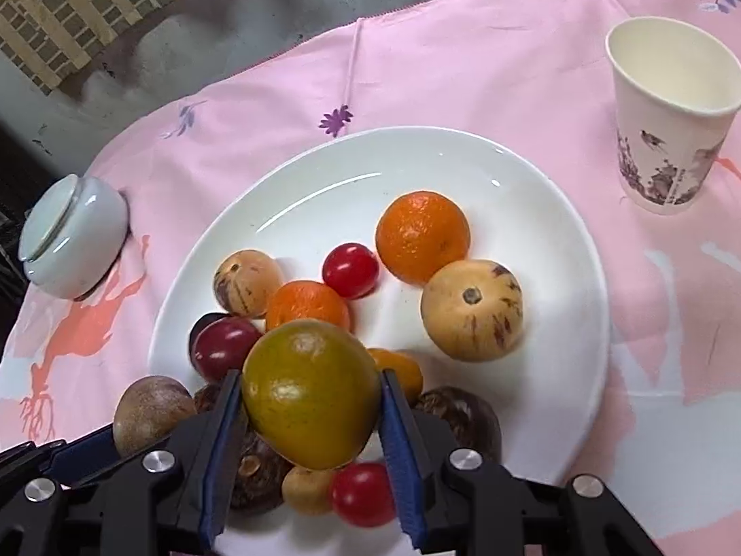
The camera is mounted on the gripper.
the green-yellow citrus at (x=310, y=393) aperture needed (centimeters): 4.1
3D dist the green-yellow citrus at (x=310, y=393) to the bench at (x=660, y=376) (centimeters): 15.8
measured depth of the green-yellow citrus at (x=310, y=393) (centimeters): 10.0
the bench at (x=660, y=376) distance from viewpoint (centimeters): 13.4
